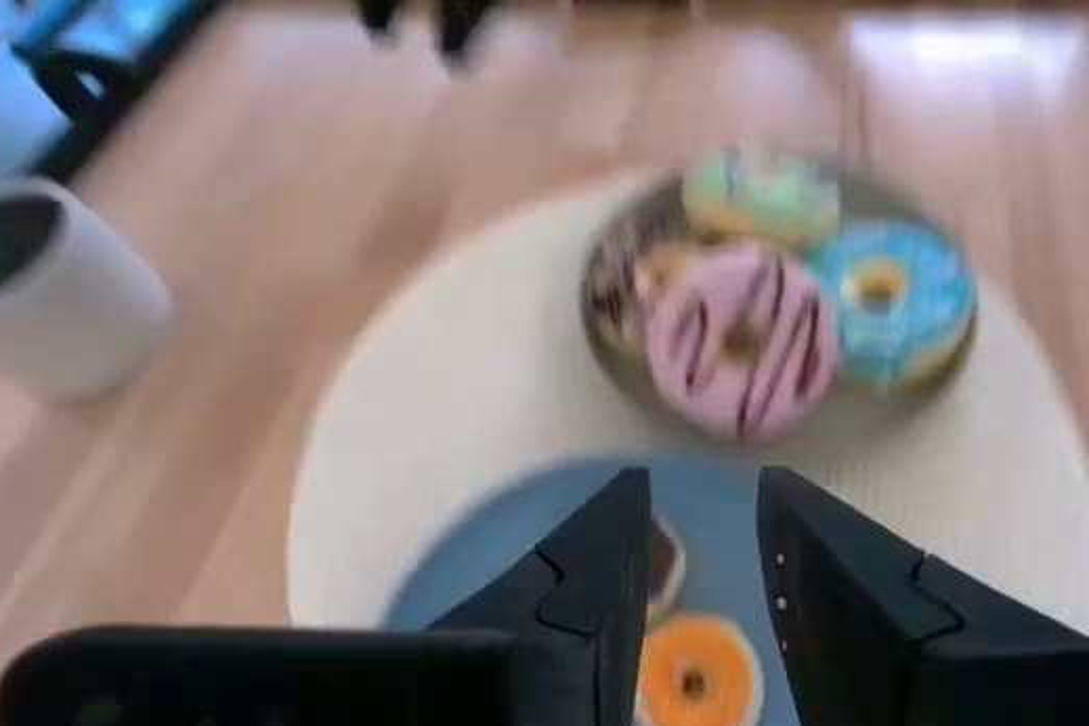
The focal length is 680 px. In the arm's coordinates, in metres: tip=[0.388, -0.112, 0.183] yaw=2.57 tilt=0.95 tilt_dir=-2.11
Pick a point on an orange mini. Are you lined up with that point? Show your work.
Orange mini: at (697, 682)
Going straight down, the gripper lands at: (680, 695)
Error right in the image ≈ 0.007 m
Error up in the image ≈ 0.004 m
Image right, in the arm's axes = (cos(yaw), sin(yaw)) = (cos(2.57), sin(2.57)) = (-0.841, 0.541)
Image up, in the arm's axes = (-sin(yaw), cos(yaw)) = (-0.541, -0.841)
Move = error right × image right + error up × image up = 0.007 × (-0.841, 0.541) + 0.004 × (-0.541, -0.841) = (-0.008, 0.000) m
Goal = tip + move = (0.388, -0.112) + (-0.008, 0.000) = (0.380, -0.112) m
Length of the move = √((-0.008)² + 0.000²) = 0.008 m
Lined up (within 0.02 m)? 0.008 < 0.02, so yes
